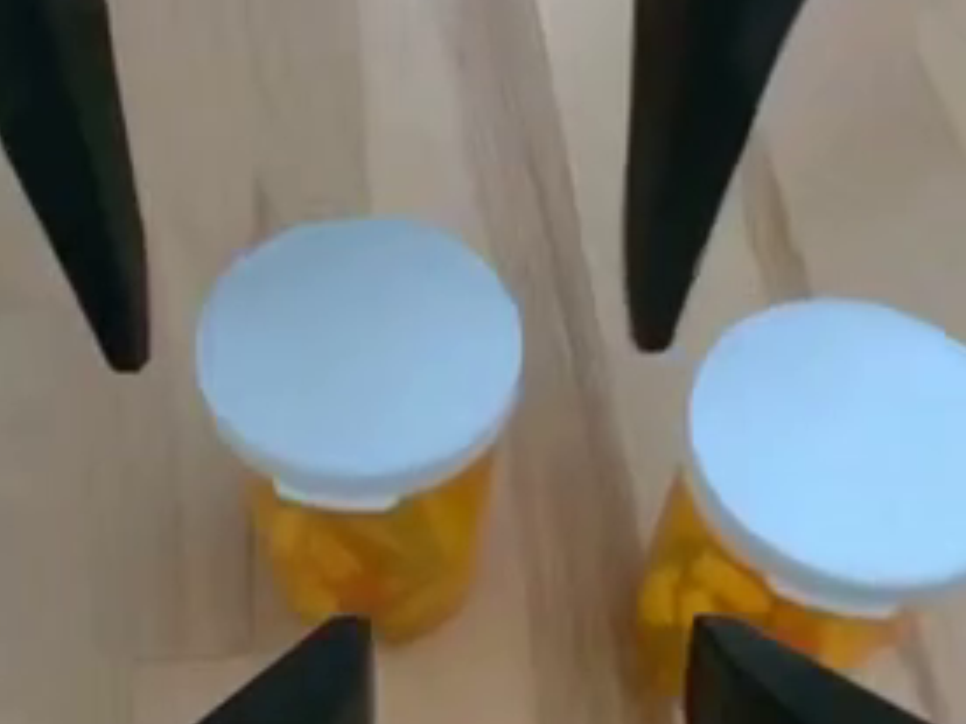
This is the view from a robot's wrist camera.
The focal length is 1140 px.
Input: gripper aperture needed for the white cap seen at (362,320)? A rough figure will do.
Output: The white cap seen at (362,320): about 44mm.
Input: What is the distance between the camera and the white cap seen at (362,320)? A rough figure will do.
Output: Its depth is about 160mm.
